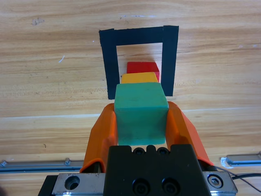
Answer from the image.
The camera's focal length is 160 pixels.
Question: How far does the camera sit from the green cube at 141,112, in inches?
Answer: Roughly 4.8 in from the viewpoint.

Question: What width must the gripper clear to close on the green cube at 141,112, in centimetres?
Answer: Probably around 3.9 cm.

